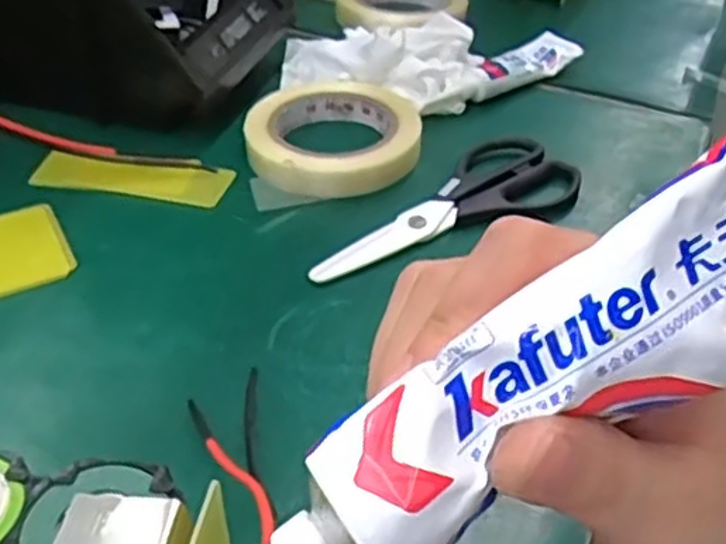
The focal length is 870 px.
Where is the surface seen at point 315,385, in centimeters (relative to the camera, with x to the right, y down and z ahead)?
(-2.3, 5.5, 42.2)

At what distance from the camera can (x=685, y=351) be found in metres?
0.16

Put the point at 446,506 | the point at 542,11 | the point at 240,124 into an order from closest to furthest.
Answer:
the point at 446,506 < the point at 240,124 < the point at 542,11

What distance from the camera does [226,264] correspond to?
494mm

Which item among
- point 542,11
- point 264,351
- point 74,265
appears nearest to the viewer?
point 264,351

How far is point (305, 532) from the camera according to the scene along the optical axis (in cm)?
16.8

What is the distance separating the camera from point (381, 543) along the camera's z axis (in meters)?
0.16

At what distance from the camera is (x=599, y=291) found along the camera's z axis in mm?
158

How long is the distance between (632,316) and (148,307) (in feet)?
1.15

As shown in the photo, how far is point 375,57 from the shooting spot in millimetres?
622

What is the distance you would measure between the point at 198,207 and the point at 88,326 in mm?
109

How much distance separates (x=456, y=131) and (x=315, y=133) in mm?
98

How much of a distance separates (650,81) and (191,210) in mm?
377

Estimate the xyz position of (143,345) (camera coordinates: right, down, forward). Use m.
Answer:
(-0.111, 0.037, 0.449)

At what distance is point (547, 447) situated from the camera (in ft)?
0.50

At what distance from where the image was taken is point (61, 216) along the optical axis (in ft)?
1.71

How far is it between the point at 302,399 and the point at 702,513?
9.91 inches

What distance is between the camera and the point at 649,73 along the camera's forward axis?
26.91 inches

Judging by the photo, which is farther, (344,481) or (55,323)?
(55,323)

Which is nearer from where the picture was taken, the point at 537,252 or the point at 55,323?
the point at 537,252

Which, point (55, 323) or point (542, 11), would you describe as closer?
point (55, 323)

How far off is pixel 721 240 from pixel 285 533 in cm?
10.2

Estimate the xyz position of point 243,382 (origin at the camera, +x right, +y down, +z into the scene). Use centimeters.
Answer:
(-5.6, 5.3, 42.0)
